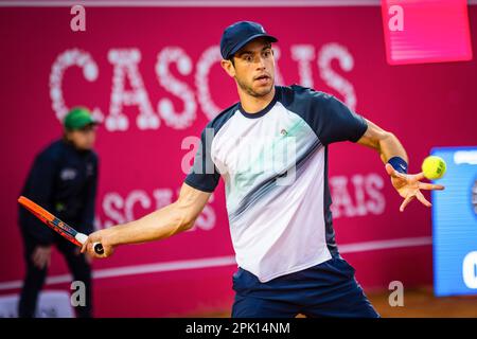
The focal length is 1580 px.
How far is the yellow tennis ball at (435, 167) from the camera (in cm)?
648.0
